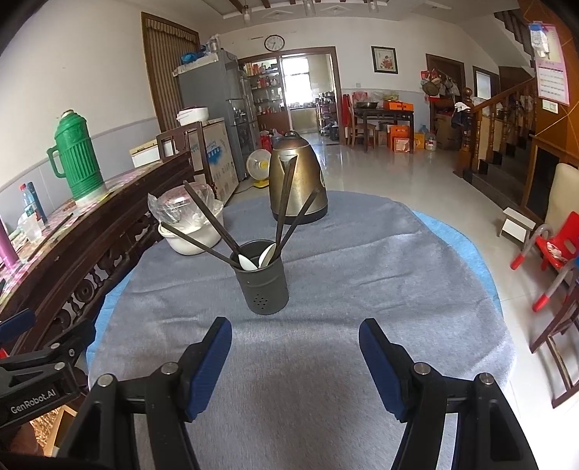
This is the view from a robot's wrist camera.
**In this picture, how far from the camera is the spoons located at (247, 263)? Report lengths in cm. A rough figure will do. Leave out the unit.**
32

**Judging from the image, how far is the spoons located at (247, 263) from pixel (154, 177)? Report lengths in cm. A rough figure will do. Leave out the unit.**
61

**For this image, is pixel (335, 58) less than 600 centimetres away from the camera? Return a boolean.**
True

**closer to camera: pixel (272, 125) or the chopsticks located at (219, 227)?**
chopsticks located at (219, 227)

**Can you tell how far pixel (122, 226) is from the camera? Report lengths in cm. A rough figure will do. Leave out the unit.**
56

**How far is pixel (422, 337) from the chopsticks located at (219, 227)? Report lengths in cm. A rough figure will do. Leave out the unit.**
34

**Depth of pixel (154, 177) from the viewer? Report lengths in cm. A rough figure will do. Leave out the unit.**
70

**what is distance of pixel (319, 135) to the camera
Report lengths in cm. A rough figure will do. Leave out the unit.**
457

